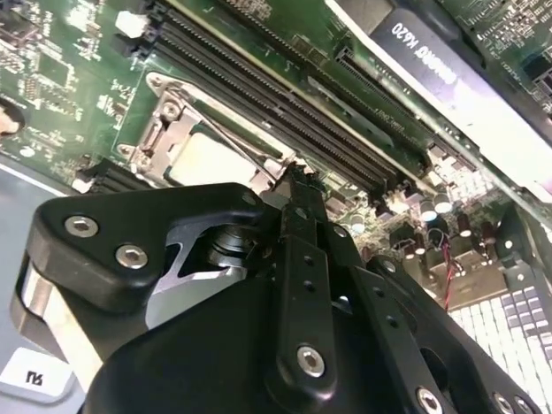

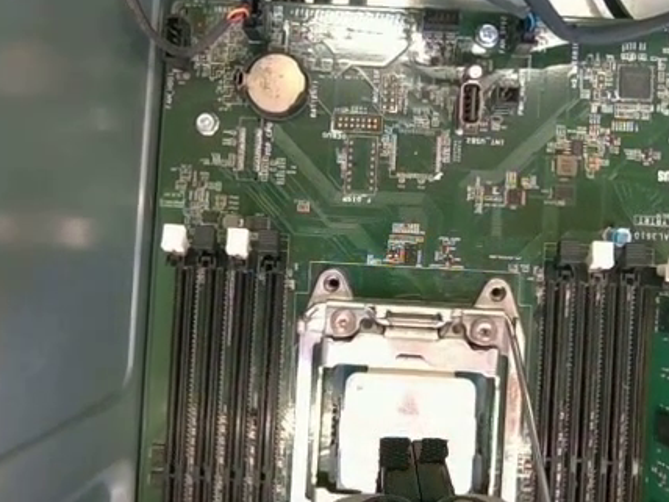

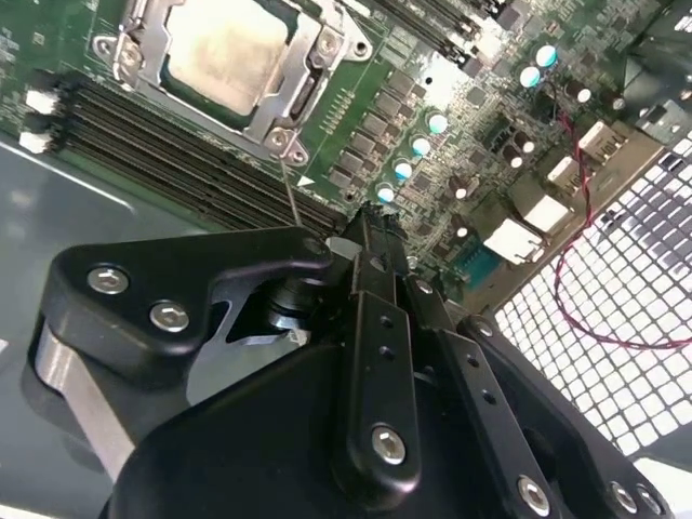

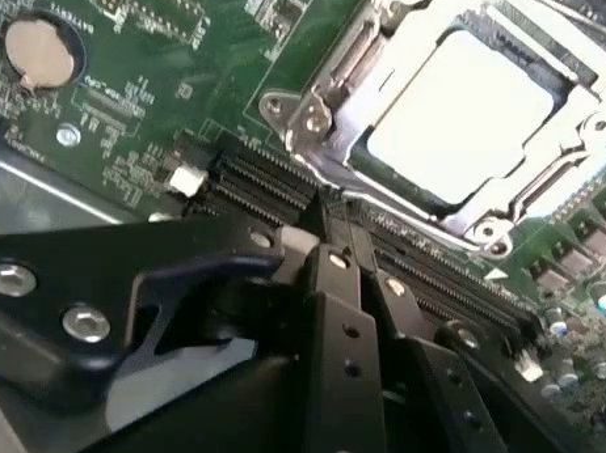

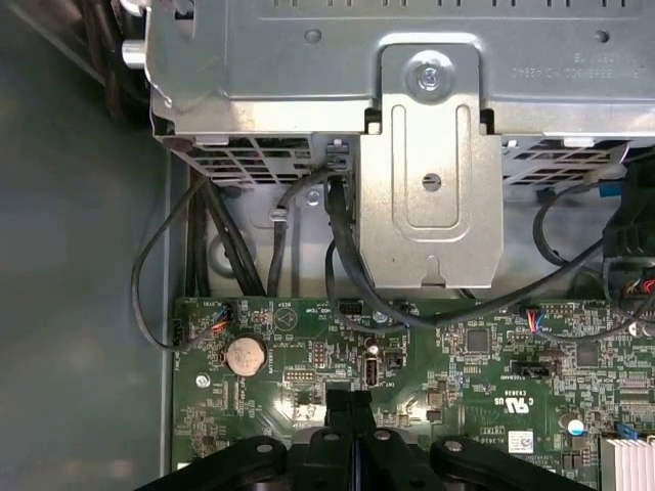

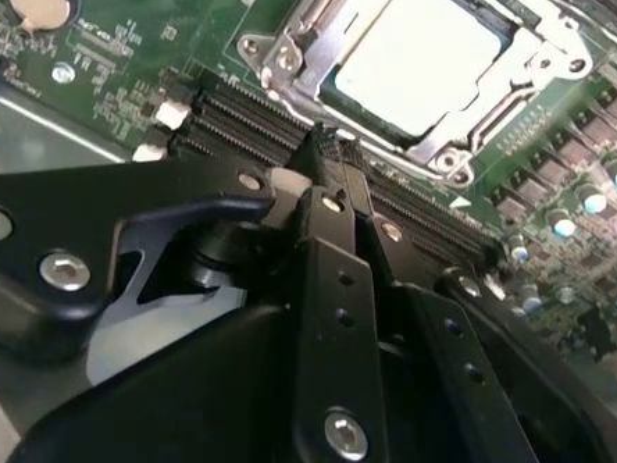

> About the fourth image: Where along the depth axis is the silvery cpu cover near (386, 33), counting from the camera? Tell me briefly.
About 14.3 centimetres.
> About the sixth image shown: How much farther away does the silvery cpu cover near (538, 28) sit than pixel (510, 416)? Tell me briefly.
About 9.4 centimetres further away.
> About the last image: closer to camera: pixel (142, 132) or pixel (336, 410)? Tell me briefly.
It looks like pixel (336, 410) is nearer.
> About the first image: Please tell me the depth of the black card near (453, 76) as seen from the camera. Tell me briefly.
I'd say 7.8 centimetres.
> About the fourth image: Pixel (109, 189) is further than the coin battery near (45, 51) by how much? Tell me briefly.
My estimate is 3.2 centimetres.
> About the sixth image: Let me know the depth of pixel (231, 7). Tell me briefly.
Roughly 17.4 centimetres.
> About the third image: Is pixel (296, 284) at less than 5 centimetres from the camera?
no
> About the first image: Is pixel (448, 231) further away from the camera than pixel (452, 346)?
yes
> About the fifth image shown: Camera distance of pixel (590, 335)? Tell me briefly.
Maybe 21.3 centimetres.
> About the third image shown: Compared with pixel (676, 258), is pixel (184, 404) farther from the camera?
no
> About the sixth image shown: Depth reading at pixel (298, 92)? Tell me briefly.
18.8 centimetres or so.
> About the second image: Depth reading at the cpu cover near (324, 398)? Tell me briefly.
About 21.0 centimetres.
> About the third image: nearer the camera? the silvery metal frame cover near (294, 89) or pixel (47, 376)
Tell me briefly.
Pixel (47, 376), it seems.
